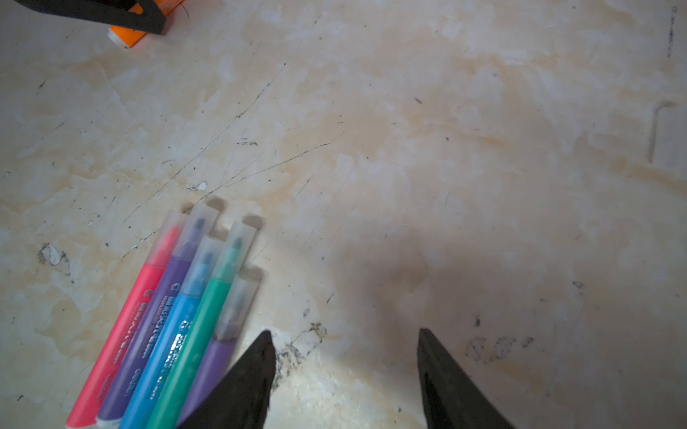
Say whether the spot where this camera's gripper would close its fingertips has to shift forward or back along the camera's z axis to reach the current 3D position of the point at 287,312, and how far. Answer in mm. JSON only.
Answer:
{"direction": "forward", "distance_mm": 62}

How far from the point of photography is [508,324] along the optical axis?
0.14 meters

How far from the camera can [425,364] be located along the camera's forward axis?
0.278 feet

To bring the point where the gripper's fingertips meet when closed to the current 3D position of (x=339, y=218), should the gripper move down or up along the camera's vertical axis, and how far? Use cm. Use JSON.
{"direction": "up", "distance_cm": 4.6}

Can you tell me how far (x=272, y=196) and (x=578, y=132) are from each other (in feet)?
0.71

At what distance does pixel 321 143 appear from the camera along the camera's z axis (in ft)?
0.58

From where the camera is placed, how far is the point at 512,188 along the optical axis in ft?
0.53

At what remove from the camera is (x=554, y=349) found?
0.14m

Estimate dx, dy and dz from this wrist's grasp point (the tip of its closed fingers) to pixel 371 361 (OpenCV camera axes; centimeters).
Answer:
(1.5, 3.6, 5.2)

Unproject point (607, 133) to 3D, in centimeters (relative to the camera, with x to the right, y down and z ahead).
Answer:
(17.8, -4.9, 16.3)

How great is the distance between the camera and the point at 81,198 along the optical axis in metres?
0.18

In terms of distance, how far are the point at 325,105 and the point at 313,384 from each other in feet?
0.58

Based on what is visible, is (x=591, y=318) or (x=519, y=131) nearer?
(x=591, y=318)

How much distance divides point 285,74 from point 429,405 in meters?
0.21

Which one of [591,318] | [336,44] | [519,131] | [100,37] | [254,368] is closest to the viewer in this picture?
[254,368]

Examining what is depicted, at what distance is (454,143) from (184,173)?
0.657 ft

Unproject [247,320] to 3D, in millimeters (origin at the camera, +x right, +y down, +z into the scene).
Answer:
(-65, 67, 158)

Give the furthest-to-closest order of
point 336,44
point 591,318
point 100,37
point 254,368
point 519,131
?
point 100,37 > point 336,44 > point 519,131 > point 591,318 > point 254,368

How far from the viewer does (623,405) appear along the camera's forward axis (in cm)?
13.3

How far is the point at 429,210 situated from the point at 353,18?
0.523 ft

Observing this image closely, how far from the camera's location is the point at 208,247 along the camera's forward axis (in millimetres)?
159

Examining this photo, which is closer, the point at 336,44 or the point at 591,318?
the point at 591,318

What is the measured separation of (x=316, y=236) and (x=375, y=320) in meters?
0.06

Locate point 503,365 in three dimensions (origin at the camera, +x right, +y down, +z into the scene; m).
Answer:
(0.093, 0.085, 0.141)

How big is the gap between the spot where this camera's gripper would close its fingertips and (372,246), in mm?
74

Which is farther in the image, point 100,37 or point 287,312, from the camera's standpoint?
point 100,37

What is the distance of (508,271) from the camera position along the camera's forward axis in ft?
0.50
